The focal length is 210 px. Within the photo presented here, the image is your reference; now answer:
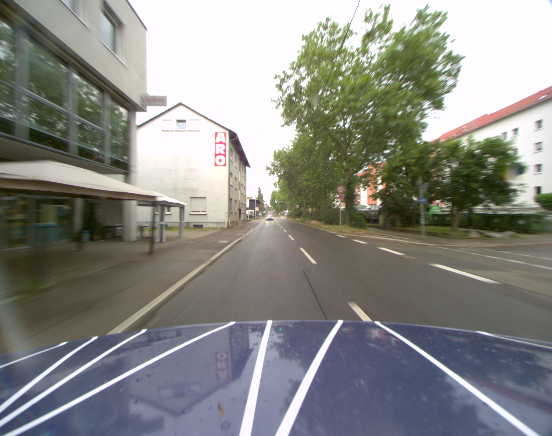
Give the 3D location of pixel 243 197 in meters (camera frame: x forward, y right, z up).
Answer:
(32.74, -5.27, 3.26)

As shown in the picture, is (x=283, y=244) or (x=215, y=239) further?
(x=215, y=239)

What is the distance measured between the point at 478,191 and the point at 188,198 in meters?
23.4

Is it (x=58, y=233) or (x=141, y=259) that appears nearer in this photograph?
(x=141, y=259)

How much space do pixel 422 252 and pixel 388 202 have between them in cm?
1427

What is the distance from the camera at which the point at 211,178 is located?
21.7 meters

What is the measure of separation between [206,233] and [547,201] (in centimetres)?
3216

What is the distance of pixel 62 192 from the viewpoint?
4000 mm

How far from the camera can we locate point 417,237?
1556 cm

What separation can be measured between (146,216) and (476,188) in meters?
26.9

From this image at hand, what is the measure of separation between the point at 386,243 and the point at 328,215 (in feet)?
31.1

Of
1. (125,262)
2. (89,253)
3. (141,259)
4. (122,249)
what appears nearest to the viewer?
(125,262)

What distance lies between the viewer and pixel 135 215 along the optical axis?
10.1 m

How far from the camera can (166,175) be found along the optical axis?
21562 millimetres

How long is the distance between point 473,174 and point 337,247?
32.8 feet

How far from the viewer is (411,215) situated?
20279 mm

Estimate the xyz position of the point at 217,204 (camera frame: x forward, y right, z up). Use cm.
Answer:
(2174, -621, 146)

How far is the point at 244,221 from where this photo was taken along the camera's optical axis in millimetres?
34790

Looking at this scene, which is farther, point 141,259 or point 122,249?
point 122,249

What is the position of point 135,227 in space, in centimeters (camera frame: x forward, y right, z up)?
(1014, -695, -46)

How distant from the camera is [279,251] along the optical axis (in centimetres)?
937

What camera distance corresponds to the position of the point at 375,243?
458 inches

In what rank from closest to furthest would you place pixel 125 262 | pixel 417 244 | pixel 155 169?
pixel 125 262, pixel 417 244, pixel 155 169
